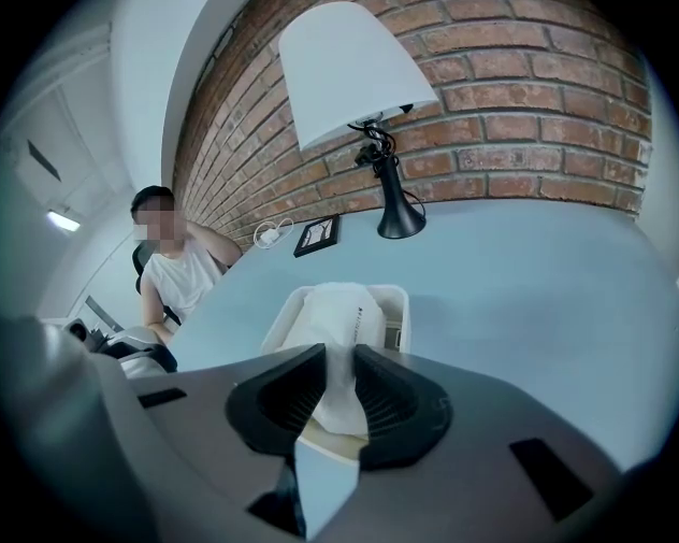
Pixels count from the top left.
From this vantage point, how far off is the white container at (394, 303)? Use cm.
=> The camera is 13.8 cm from the white container at (394, 303).
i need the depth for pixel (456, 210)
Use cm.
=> About 27.9 cm from the camera.
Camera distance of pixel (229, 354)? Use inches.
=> About 9.8 in.
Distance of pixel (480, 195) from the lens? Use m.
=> Maybe 0.265 m.
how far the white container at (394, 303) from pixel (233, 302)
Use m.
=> Approximately 0.401 m.
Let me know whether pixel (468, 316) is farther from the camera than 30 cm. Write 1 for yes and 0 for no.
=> 0
